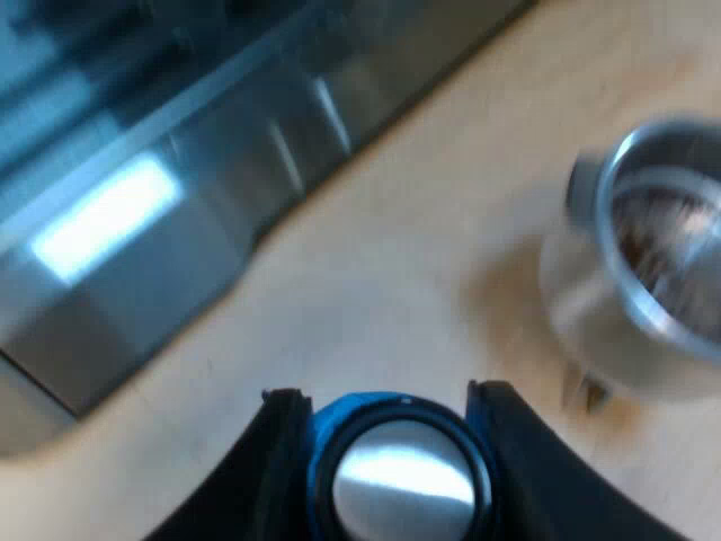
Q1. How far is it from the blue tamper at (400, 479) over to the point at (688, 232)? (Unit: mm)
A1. 114 mm

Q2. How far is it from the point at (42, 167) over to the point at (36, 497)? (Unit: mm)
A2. 90 mm

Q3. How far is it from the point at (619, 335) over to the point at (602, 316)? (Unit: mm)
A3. 5 mm

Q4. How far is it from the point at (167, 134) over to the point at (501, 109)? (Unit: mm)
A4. 125 mm

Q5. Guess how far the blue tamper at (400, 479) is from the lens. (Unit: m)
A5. 0.094 m

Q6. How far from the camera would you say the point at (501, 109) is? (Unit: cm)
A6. 24.2 cm

